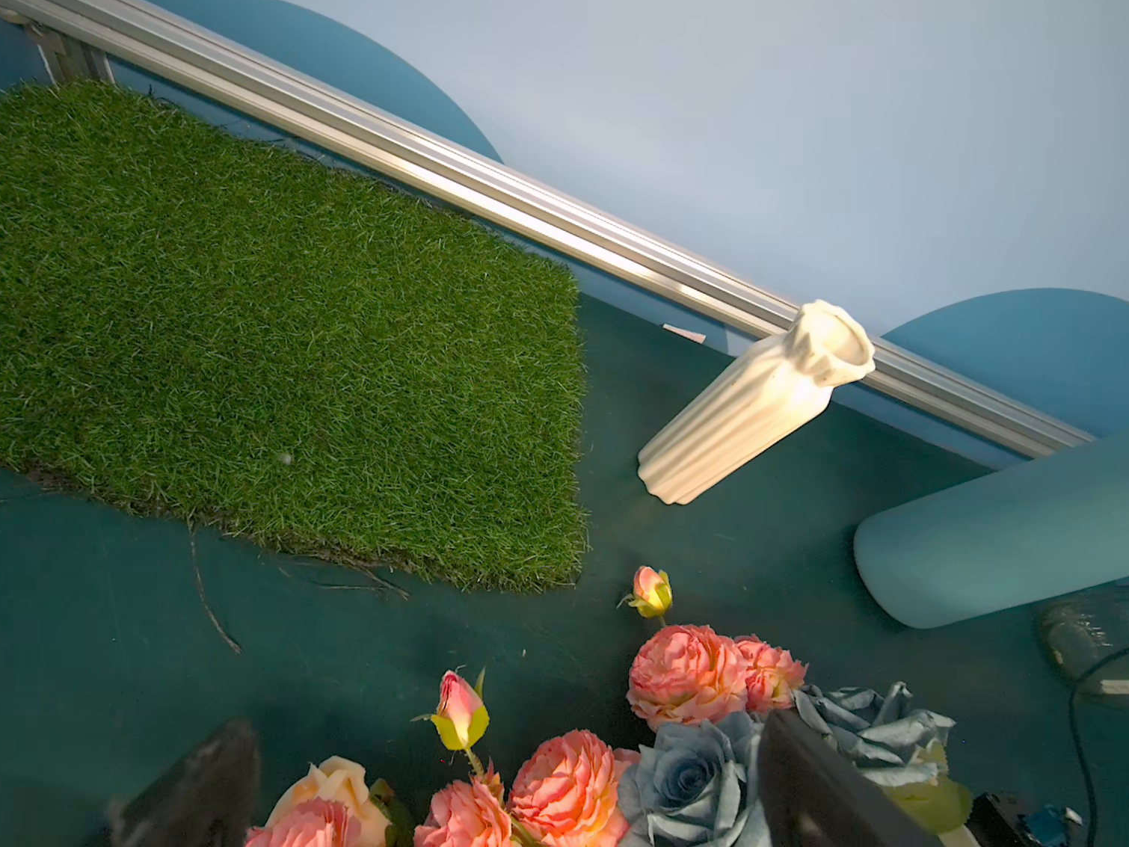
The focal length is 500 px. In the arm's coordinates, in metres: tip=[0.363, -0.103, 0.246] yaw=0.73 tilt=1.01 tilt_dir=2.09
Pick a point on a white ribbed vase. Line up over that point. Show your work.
White ribbed vase: at (767, 396)
Spot straight below the gripper: (379, 732)
Offset right in the image ~ 0.192 m
Offset up in the image ~ 0.161 m
Image right, in the arm's axes = (cos(yaw), sin(yaw)) = (cos(0.73), sin(0.73)) = (0.745, 0.667)
Image up, in the arm's axes = (-sin(yaw), cos(yaw)) = (-0.667, 0.745)
Move = offset right * image right + offset up * image up = 0.192 * (0.745, 0.667) + 0.161 * (-0.667, 0.745) = (0.036, 0.248) m
Goal = tip + move = (0.363, -0.103) + (0.036, 0.248) = (0.399, 0.145) m
Length of the move = sqrt(0.036**2 + 0.248**2) = 0.251 m
Lined up already (within 0.02 m)? 0.251 >= 0.02, so no
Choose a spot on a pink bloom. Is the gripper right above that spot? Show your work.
Pink bloom: at (688, 667)
Spot straight below the gripper: (379, 732)
Offset right in the image ~ 0.166 m
Offset up in the image ~ 0.030 m
Image right, in the arm's axes = (cos(yaw), sin(yaw)) = (cos(0.73), sin(0.73)) = (0.745, 0.667)
Image up, in the arm's axes = (-sin(yaw), cos(yaw)) = (-0.667, 0.745)
Move = offset right * image right + offset up * image up = 0.166 * (0.745, 0.667) + 0.030 * (-0.667, 0.745) = (0.104, 0.133) m
Goal = tip + move = (0.363, -0.103) + (0.104, 0.133) = (0.467, 0.030) m
Length of the move = sqrt(0.104**2 + 0.133**2) = 0.169 m
Lined up (within 0.02 m)? 0.169 >= 0.02, so no
